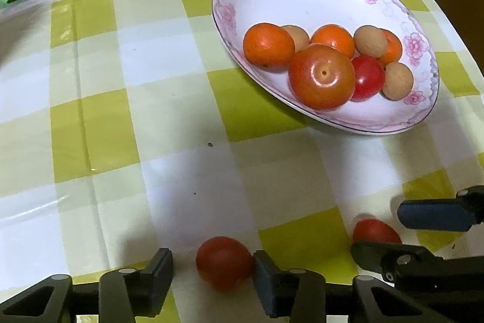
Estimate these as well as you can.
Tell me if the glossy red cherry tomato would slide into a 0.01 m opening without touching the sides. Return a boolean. False
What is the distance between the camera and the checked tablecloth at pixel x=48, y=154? About 0.177 m.
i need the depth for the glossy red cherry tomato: About 0.142 m.
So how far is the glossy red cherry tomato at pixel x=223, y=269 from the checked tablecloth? About 0.128 m.
